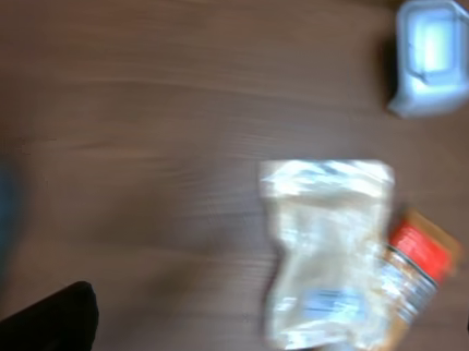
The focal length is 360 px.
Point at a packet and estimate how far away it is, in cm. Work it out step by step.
Position in the image: (326, 196)
Edges: (326, 160), (326, 342)
Size in the image = 342 - 160 = 182 px
True size ≈ 21.6 cm
Depth = focal length * true size / size in the image = 360 * 21.6 / 182 = 42.7 cm
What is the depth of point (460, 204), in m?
0.507
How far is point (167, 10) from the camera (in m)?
0.469
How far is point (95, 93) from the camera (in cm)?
44.0
